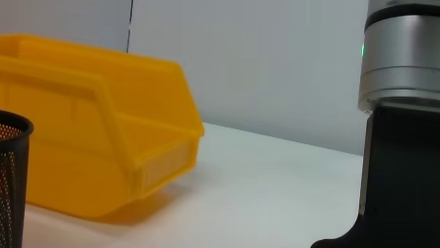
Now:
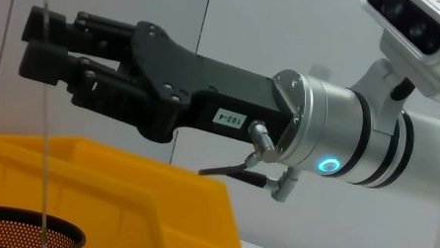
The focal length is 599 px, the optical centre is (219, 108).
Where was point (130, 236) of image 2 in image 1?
[85, 124]
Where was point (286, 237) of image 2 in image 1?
[249, 114]
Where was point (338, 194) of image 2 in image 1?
[297, 66]
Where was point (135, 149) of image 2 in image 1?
[87, 43]
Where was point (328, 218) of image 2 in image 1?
[288, 92]
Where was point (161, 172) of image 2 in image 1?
[112, 60]
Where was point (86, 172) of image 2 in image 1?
[30, 65]
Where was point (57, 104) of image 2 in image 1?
out of view
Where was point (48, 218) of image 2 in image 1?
out of view
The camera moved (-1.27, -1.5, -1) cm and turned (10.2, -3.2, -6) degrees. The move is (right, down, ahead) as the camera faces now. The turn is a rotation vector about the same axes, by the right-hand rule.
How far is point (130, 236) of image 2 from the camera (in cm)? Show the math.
Match in image 1: (85, 124)
Lens distortion: small
Corrected for the turn = (85, 124) rotated by (-10.2, 3.2, 6) degrees = (111, 219)
Parallax in x = 111 - 130 = -19 px
Pixels from centre = 111 - 219 = -108 px
Depth = (focal length × move right - pixels from centre × move ahead) / parallax = (599 × (-1.27) - (-108) × (-1)) / (-19) = (-760.73 - 108) / (-19) = -868.73 / (-19) = 45.7 cm
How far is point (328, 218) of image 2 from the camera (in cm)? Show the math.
Match in image 1: (288, 92)
Lens distortion: small
Corrected for the turn = (288, 92) rotated by (-10.2, 3.2, 6) degrees = (319, 209)
Parallax in x = 319 - 328 = -9 px, too small to triangulate
Depth ≈ 84.1 cm
